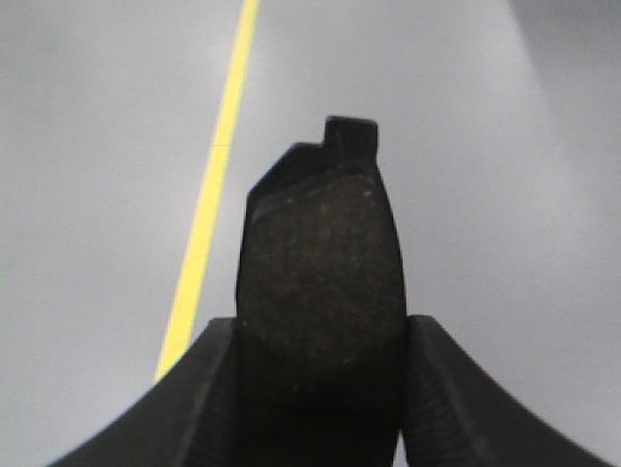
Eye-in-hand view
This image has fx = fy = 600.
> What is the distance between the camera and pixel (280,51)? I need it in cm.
about 216 centimeters
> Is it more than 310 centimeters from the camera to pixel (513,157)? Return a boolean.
false
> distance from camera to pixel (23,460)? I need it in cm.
about 118 centimeters
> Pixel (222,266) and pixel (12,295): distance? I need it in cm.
about 51 centimeters
